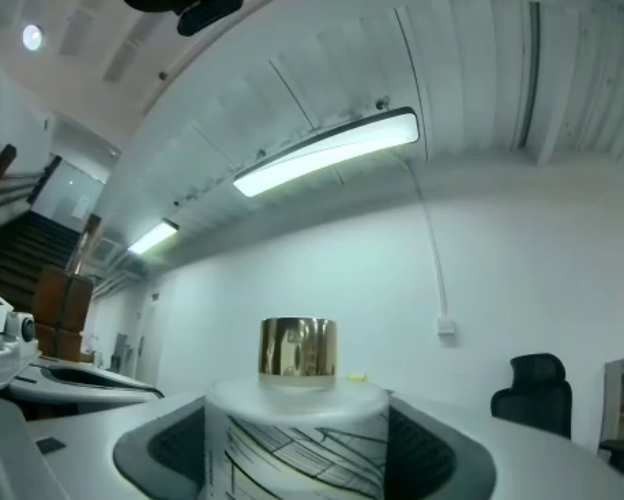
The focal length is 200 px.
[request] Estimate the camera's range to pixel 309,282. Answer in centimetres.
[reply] 150.3 cm
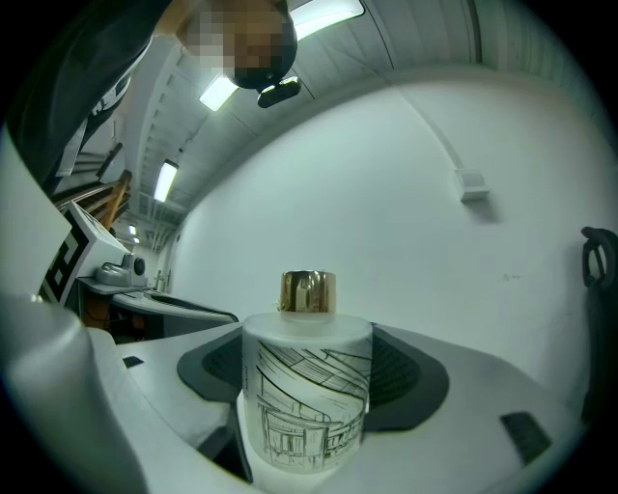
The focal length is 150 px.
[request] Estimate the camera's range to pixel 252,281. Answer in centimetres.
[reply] 64.9 cm
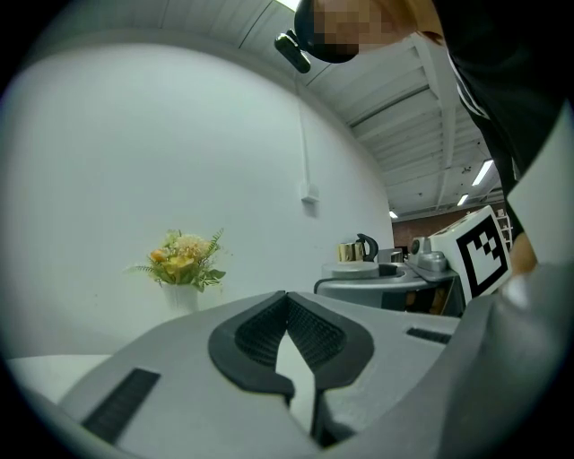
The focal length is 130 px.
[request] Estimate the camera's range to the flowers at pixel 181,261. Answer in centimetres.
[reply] 19.0 cm
